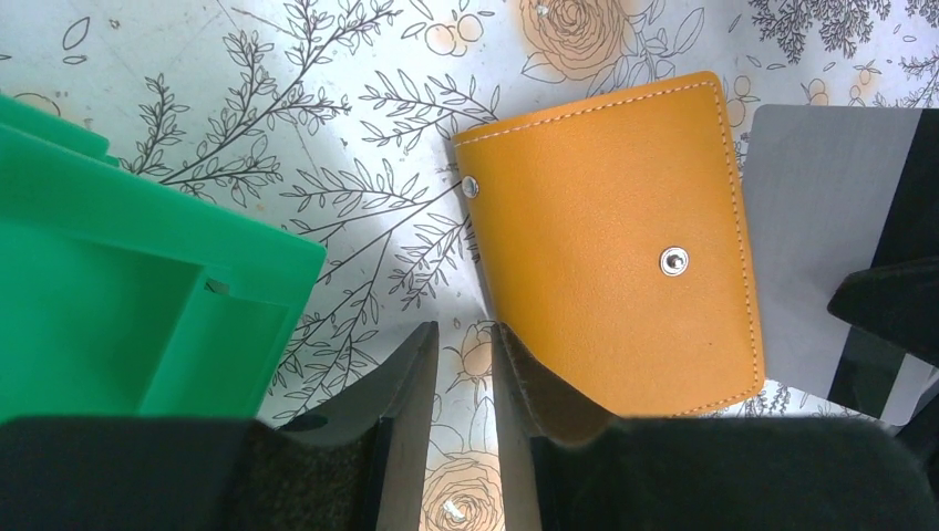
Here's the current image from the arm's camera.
Question: Report fingertip-to-green plastic bin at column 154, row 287 range.
Answer: 8.6 centimeters

